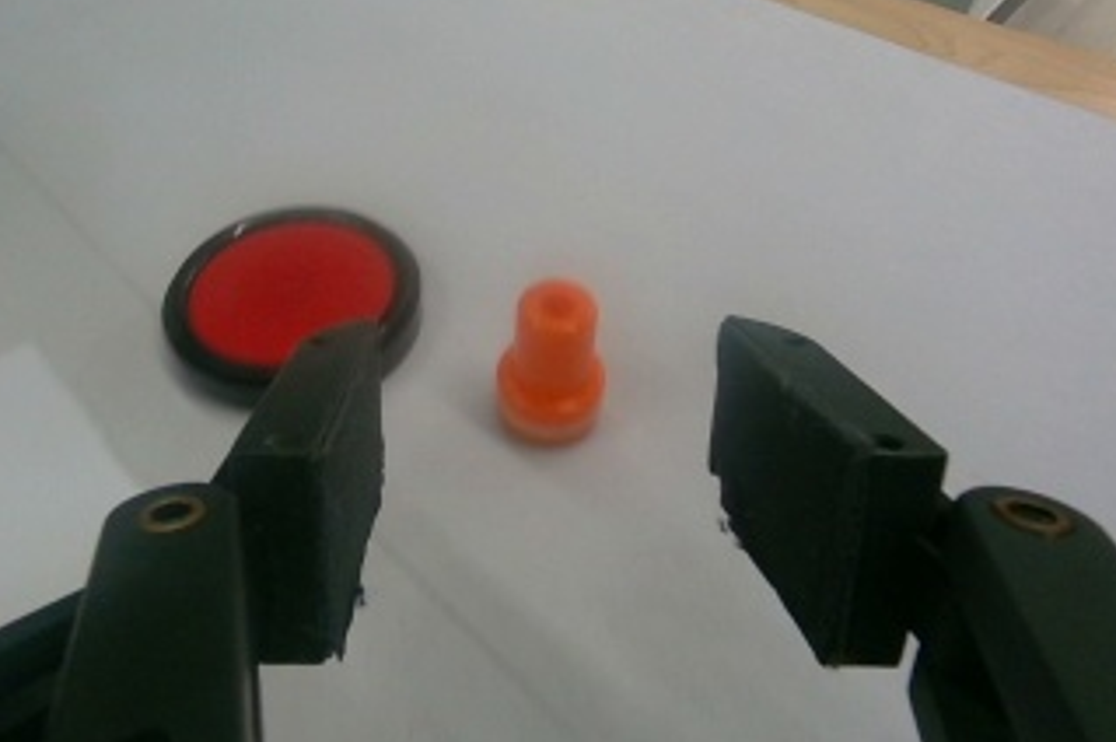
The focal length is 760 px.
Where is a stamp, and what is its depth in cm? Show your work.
Location: (547, 358)
Endpoints: (498, 364), (603, 364)
Size in the image = 603 - 498 = 105 px
Real size ≈ 2.5 cm
Distance from the camera = focal length × real size / size in the image = 760 × 2.5 / 105 = 18.1 cm
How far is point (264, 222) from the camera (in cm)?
22.5
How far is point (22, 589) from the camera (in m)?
0.161
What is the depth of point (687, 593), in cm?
15.8
